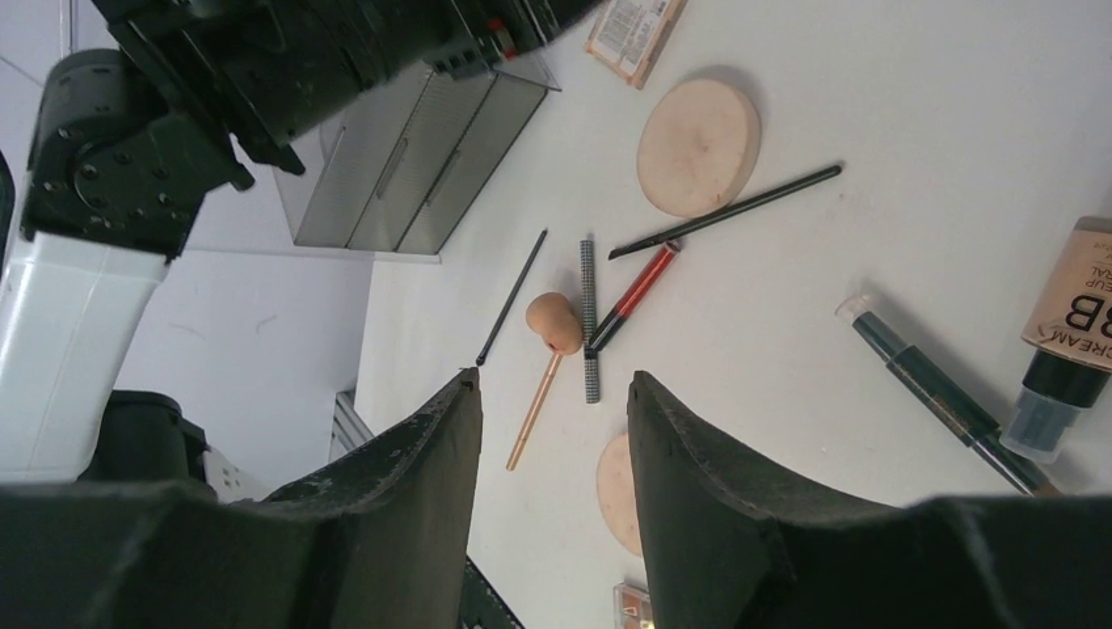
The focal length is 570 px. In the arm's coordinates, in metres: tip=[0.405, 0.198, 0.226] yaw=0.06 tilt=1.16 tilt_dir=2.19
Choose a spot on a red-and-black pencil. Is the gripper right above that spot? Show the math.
Red-and-black pencil: at (607, 328)
Going straight down, the gripper lands at: (875, 348)
Error right in the picture ~ -0.191 m
Error up in the picture ~ 0.005 m
Picture right, in the arm's axes = (cos(yaw), sin(yaw)) = (cos(0.06), sin(0.06)) = (0.998, 0.060)
Picture up, in the arm's axes = (-sin(yaw), cos(yaw)) = (-0.060, 0.998)
Move = error right * picture right + error up * picture up = -0.191 * (0.998, 0.060) + 0.005 * (-0.060, 0.998) = (-0.191, -0.006) m
Target = tip + move = (0.405, 0.198) + (-0.191, -0.006) = (0.214, 0.192) m
Length of the move = sqrt((-0.191)**2 + (-0.006)**2) = 0.191 m
Lined up (within 0.02 m)? 0.191 >= 0.02, so no
